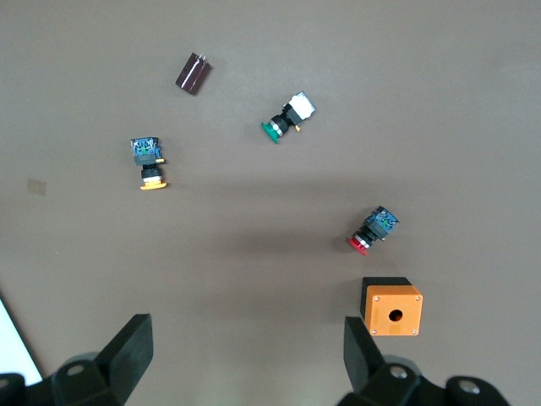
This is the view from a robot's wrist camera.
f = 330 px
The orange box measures 8.5 centimeters across.
